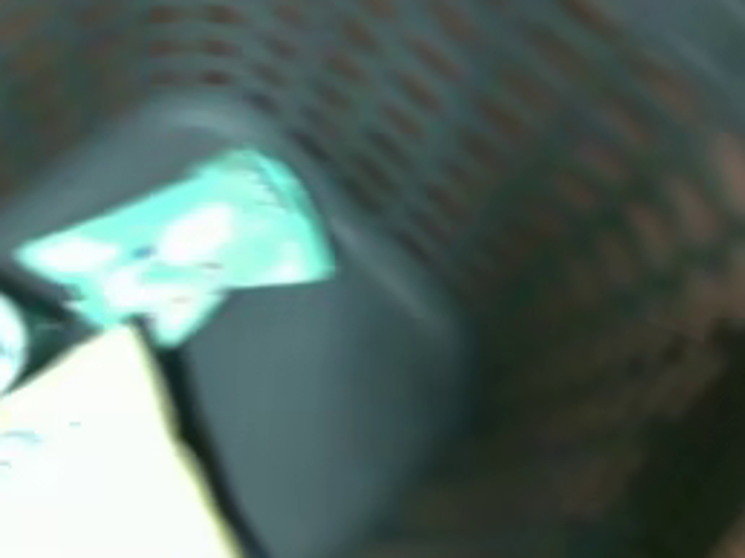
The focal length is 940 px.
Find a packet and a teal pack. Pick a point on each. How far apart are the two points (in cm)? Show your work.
Packet: pixel (41, 530), depth: about 36.8 cm
Teal pack: pixel (223, 235), depth: about 43.0 cm
Gap in the image plane: about 13.5 cm
Depth gap = 43.0 - 36.8 = 6.2 cm
Distance = sqrt(gap in the image plane^2 + depth gap^2) = sqrt(13.5^2 + 6.2^2) = 14.9 cm
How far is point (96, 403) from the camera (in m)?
0.39
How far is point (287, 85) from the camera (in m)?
0.44
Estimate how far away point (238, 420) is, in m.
0.43
